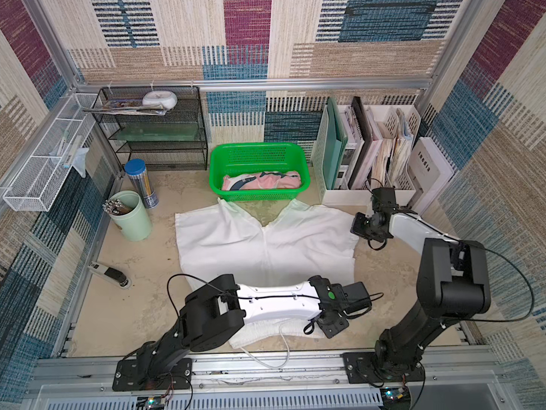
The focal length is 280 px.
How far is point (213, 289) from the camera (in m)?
0.460
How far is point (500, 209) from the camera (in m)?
0.736
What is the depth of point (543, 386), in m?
0.650
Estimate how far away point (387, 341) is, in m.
0.671
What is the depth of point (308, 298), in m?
0.549
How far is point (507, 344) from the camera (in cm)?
73.3
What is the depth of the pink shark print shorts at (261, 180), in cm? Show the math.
Actual size ≈ 29.5 cm
Endpoints: (222, 182), (300, 178)
Size in the image = √((300 - 222)² + (182 - 178)²) = 78 px
Depth = focal length · actual size / size in the image = 280 · 29.5 / 78 = 105.9 cm
